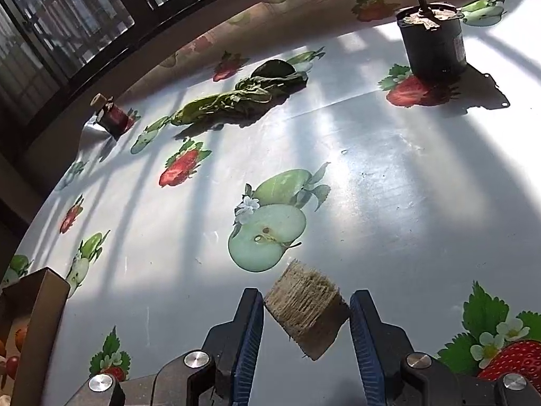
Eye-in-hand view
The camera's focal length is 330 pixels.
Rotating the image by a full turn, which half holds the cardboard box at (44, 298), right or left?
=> Left
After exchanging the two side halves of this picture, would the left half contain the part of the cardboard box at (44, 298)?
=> No
